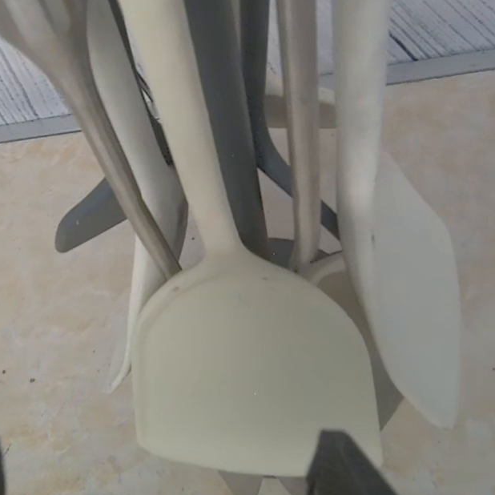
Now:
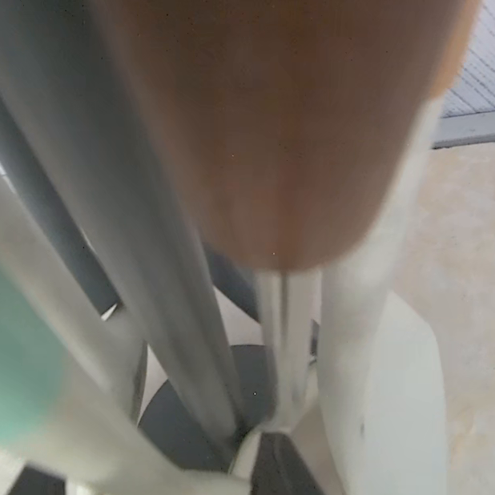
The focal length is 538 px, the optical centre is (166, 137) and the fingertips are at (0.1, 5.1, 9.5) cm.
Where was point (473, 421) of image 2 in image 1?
[467, 289]
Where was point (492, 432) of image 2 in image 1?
[484, 297]
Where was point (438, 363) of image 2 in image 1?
[444, 235]
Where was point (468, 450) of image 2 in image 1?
[462, 311]
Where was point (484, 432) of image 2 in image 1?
[476, 297]
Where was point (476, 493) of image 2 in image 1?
[469, 343]
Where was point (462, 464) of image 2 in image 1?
[462, 317]
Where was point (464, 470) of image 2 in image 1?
[458, 326]
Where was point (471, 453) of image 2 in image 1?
[465, 314]
